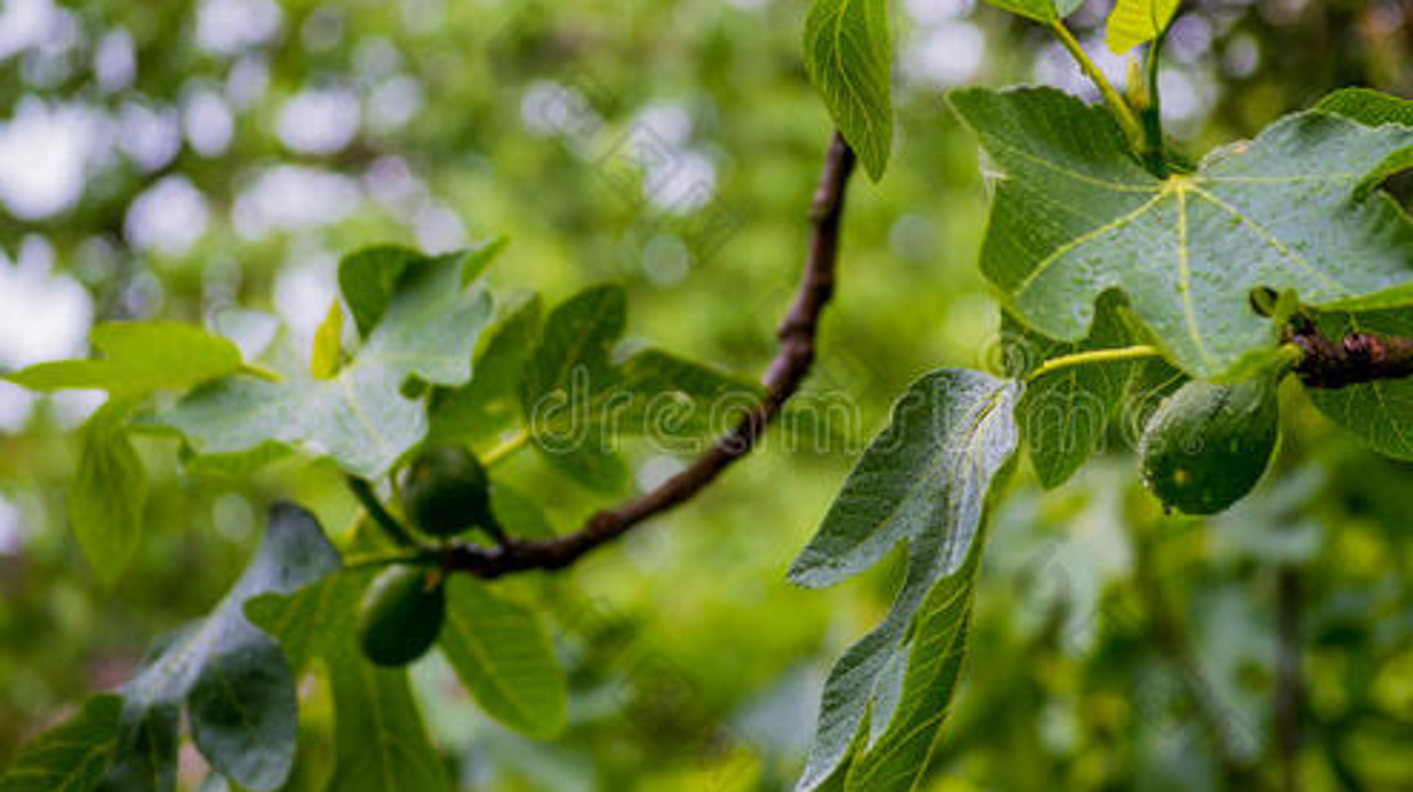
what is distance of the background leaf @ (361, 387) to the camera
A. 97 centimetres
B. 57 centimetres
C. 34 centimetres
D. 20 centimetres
B
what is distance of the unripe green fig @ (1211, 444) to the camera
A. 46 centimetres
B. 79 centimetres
A
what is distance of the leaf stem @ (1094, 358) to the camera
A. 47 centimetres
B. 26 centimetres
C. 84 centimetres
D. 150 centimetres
A
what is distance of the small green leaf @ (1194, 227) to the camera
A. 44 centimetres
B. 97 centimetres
A
